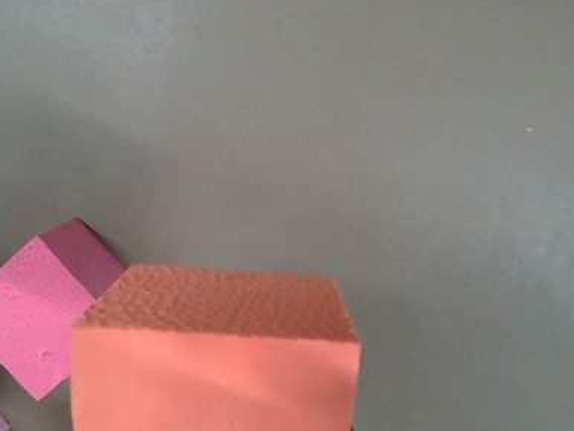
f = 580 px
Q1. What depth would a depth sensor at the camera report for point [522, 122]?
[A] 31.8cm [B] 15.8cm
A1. [A] 31.8cm

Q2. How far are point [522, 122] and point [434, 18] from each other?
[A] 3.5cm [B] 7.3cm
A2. [B] 7.3cm

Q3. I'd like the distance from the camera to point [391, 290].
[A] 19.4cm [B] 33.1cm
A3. [B] 33.1cm

